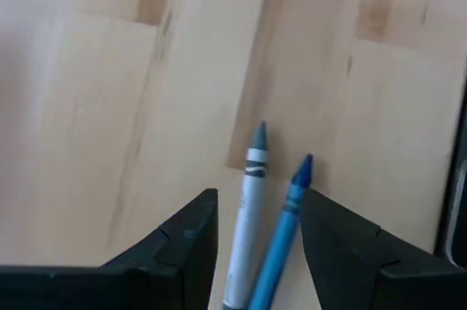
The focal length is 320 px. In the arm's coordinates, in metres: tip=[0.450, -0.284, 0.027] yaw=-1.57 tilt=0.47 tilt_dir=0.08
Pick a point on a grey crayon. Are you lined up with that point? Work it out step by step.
Grey crayon: pixel (246, 227)
Where the gripper would land: (260, 202)
Offset right in the picture ≈ -0.005 m
Offset up in the picture ≈ -0.011 m
Picture right, in the arm's axes = (cos(yaw), sin(yaw)) = (cos(-1.57), sin(-1.57)) = (0.001, -1.000)
Picture up, in the arm's axes = (-sin(yaw), cos(yaw)) = (1.000, 0.001)
Move = offset right × picture right + offset up × picture up = -0.005 × (0.001, -1.000) + (-0.011) × (1.000, 0.001) = (-0.011, 0.005) m
Target = tip + move = (0.450, -0.284) + (-0.011, 0.005) = (0.439, -0.279) m
Distance to move = √((-0.011)² + 0.005²) = 0.012 m
Lined up (within 0.02 m)? 0.012 < 0.02, so yes
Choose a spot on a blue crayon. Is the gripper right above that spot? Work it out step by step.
Blue crayon: pixel (283, 228)
Where the gripper would land: (260, 202)
Offset right in the picture ≈ 0.010 m
Offset up in the picture ≈ -0.011 m
Picture right, in the arm's axes = (cos(yaw), sin(yaw)) = (cos(-1.57), sin(-1.57)) = (0.001, -1.000)
Picture up, in the arm's axes = (-sin(yaw), cos(yaw)) = (1.000, 0.001)
Move = offset right × picture right + offset up × picture up = 0.010 × (0.001, -1.000) + (-0.011) × (1.000, 0.001) = (-0.011, -0.010) m
Target = tip + move = (0.450, -0.284) + (-0.011, -0.010) = (0.439, -0.294) m
Distance to move = √((-0.011)² + (-0.010)²) = 0.015 m
Lined up (within 0.02 m)? 0.015 < 0.02, so yes
